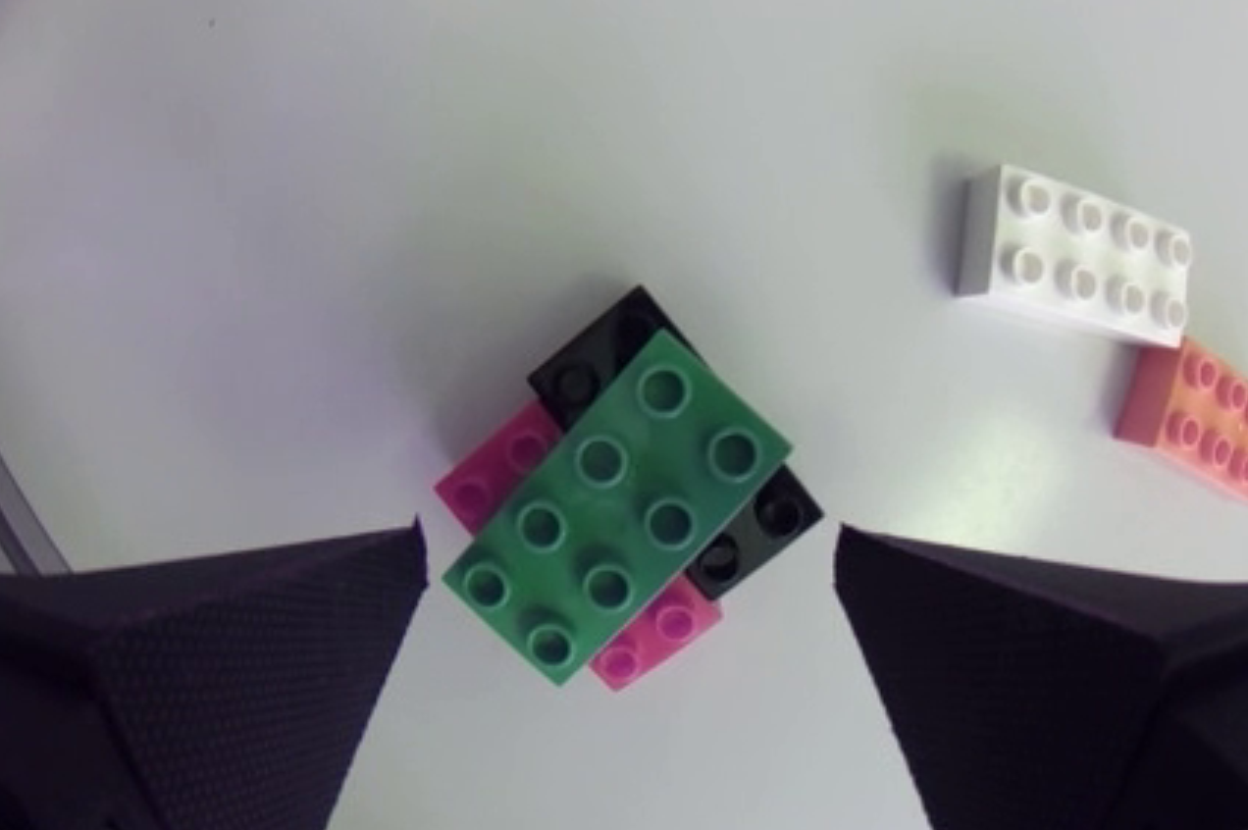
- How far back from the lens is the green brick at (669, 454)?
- 11.4 centimetres, roughly.
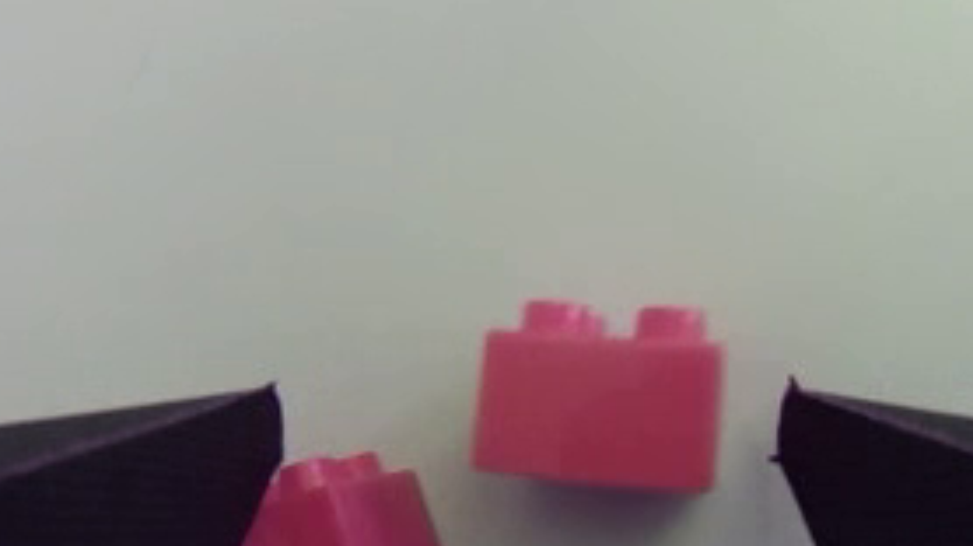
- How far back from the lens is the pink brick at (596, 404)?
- 9.8 centimetres, roughly.
